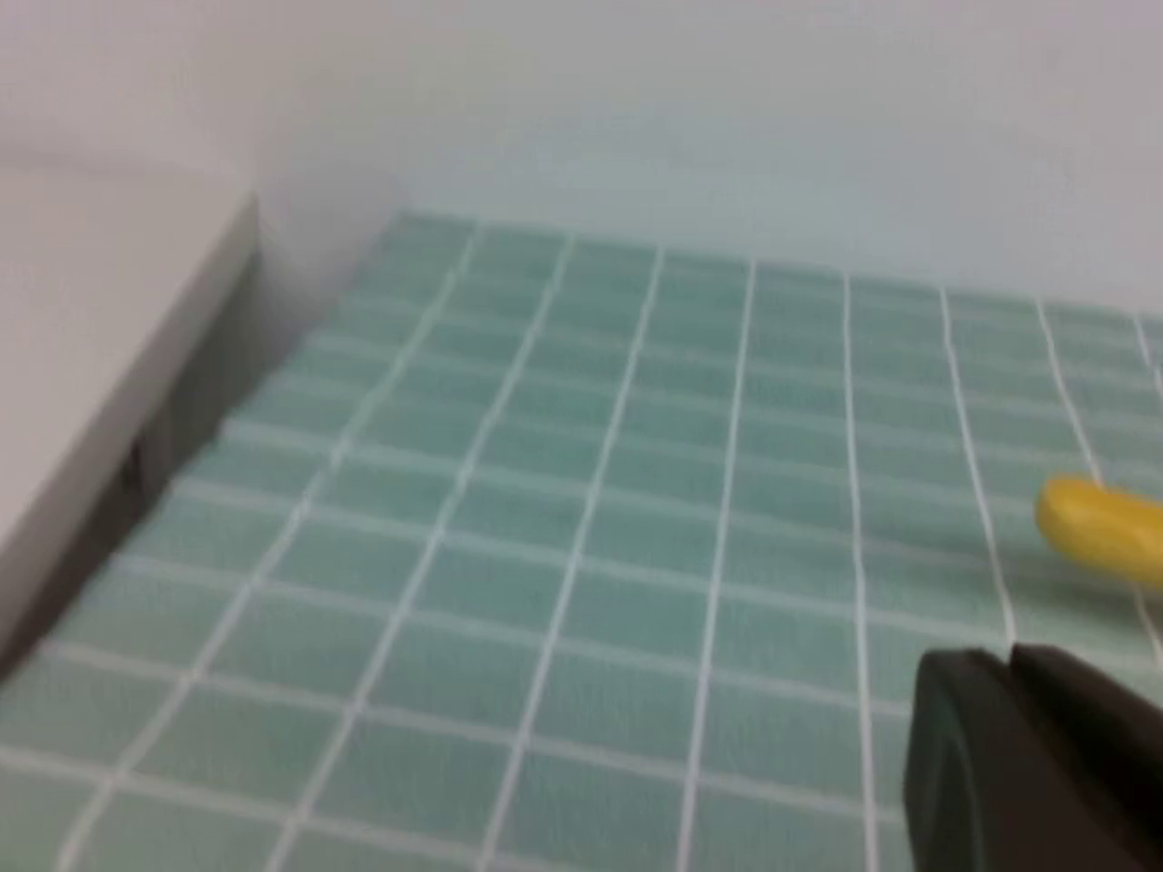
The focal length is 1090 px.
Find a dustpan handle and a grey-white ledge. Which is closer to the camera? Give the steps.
Dustpan handle: pixel (1102, 527), depth ~ 32.8 cm
Grey-white ledge: pixel (89, 362), depth ~ 49.8 cm
Depths: 32.8 < 49.8
Answer: dustpan handle
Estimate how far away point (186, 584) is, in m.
0.381
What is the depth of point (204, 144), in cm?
63.7
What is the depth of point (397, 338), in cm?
53.8
